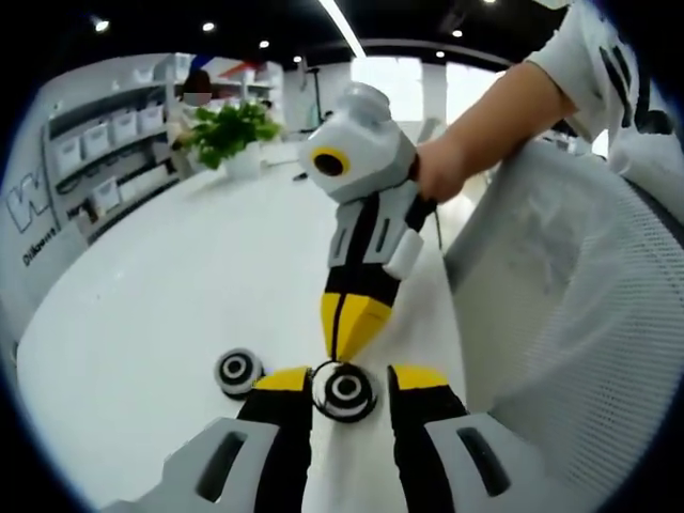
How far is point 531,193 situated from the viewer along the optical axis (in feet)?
0.540

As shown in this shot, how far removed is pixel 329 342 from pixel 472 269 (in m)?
0.201

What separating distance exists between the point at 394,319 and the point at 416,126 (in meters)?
5.182

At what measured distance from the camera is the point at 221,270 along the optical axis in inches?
11.19

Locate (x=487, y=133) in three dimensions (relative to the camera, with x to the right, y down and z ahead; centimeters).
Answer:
(14.1, -13.0, 16.9)

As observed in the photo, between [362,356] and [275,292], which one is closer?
[362,356]

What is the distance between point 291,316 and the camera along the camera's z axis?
218 mm

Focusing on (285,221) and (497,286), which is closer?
(497,286)

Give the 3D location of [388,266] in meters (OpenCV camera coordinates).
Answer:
(0.025, 0.003, 0.139)

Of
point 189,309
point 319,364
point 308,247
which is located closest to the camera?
point 319,364

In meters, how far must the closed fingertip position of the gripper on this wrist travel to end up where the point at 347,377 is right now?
0.038

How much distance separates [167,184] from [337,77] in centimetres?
413.3

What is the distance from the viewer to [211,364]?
168 millimetres

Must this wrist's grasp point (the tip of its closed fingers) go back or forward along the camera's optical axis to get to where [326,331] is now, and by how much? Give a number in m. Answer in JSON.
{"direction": "forward", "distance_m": 0.040}

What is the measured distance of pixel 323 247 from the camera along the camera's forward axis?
318 mm

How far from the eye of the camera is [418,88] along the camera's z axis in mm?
3668

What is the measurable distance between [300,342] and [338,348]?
6.4cm

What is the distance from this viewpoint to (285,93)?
3767 mm

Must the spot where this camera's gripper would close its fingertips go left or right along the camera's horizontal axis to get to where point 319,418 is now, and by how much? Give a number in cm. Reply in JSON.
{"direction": "left", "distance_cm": 2.4}

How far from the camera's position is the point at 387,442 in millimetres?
118

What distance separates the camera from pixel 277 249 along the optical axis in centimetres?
32.0

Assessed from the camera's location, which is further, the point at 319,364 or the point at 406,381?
the point at 319,364

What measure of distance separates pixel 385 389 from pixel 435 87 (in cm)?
553.1

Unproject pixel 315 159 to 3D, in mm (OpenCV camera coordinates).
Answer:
(-23, -74, 151)

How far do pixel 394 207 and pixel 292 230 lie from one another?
24.7 cm

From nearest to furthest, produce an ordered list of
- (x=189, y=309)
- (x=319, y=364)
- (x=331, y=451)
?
(x=331, y=451) → (x=319, y=364) → (x=189, y=309)

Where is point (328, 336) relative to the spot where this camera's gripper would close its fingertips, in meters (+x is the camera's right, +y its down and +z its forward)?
(-0.017, -0.007, 0.037)
